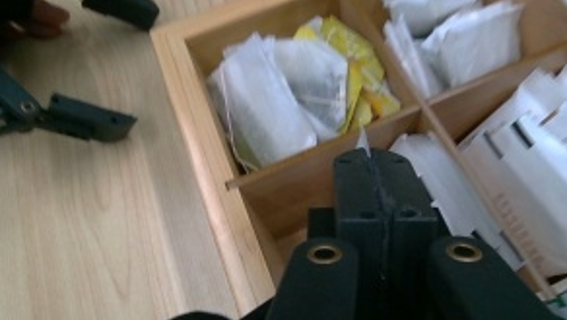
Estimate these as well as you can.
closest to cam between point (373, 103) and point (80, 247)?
It looks like point (373, 103) is nearer.

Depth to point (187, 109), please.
It's 6.1 inches away.

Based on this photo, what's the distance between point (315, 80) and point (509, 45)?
About 3.4 inches, straight-line.

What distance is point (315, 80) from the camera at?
It's roughly 6.4 inches from the lens.

